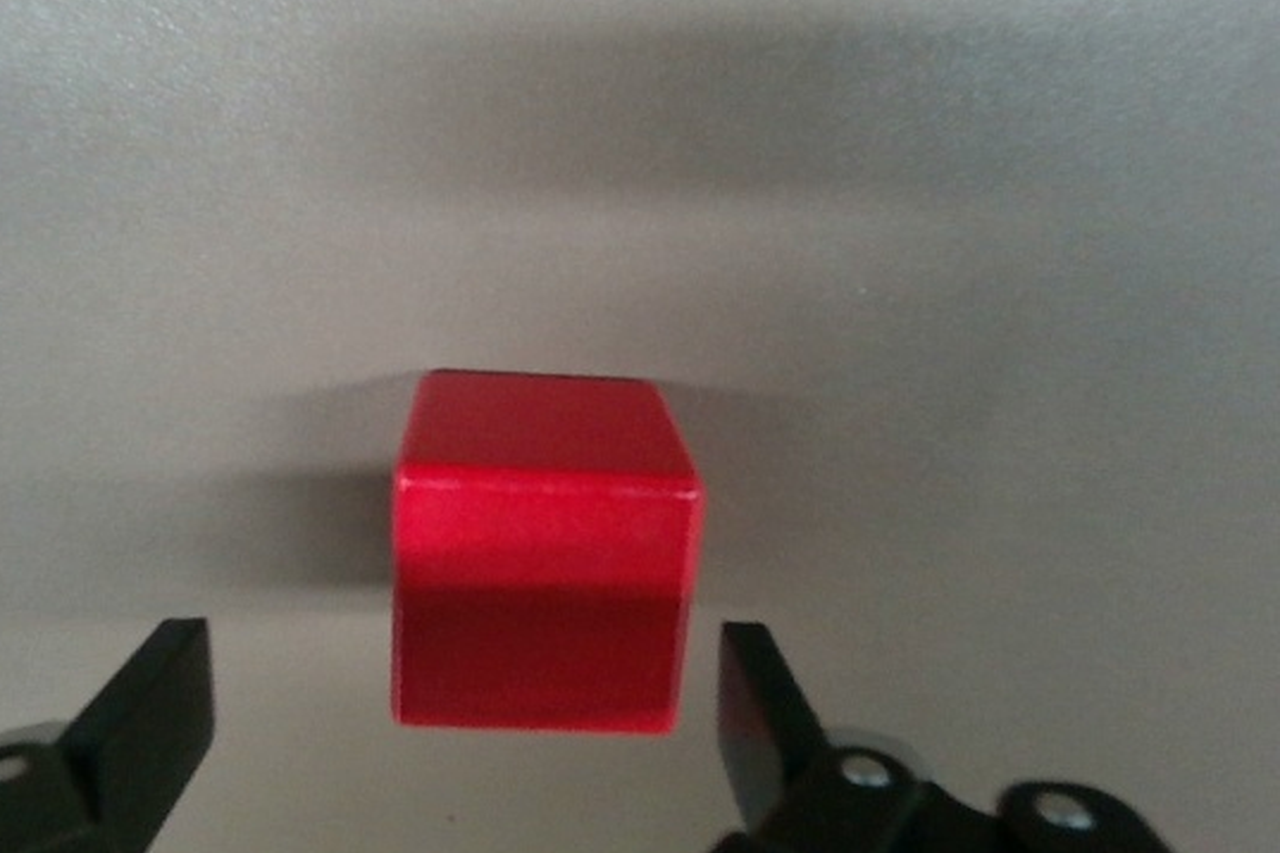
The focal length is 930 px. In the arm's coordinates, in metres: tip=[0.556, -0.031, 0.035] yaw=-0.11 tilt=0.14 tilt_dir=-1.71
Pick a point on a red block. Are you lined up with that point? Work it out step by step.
Red block: pixel (547, 487)
Going straight down, the gripper lands at: (466, 685)
Offset right in the picture ≈ 0.015 m
Offset up in the picture ≈ 0.039 m
Picture right, in the arm's axes = (cos(yaw), sin(yaw)) = (cos(-0.11), sin(-0.11)) = (0.994, -0.110)
Picture up, in the arm's axes = (-sin(yaw), cos(yaw)) = (0.110, 0.994)
Move = offset right × picture right + offset up × picture up = 0.015 × (0.994, -0.110) + 0.039 × (0.110, 0.994) = (0.019, 0.037) m
Goal = tip + move = (0.556, -0.031) + (0.019, 0.037) = (0.575, 0.006) m
Length of the move = √(0.019² + 0.037²) = 0.042 m
Lined up (within 0.02 m)? 0.042 ≥ 0.02, so no
